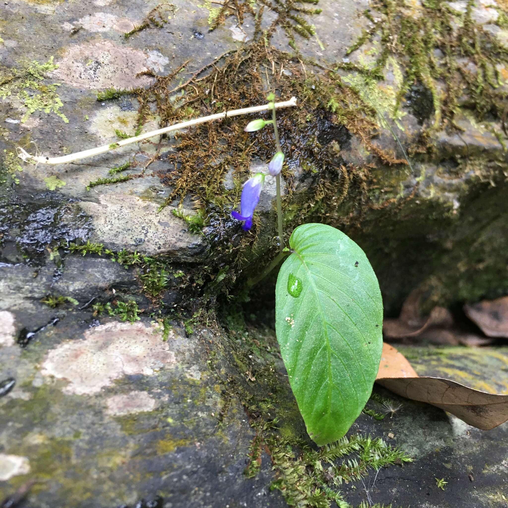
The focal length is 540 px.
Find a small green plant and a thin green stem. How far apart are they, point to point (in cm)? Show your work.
Small green plant: at (320, 310), depth ≈ 10.8 cm
Thin green stem: at (278, 183), depth ≈ 11.9 cm
Difference across the image ≈ 2.8 cm
Depth difference = 11.9 − 10.8 = 1.1 cm
Total distance = √(difference across the image² + depth difference²) = √(2.8² + 1.1²) = 3.0 cm
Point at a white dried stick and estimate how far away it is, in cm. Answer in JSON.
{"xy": [146, 135], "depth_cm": 12.1}
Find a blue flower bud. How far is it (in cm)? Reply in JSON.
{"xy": [249, 200], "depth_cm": 11.7}
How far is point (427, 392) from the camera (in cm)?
12.3
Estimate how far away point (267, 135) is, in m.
0.132
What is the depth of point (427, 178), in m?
0.153
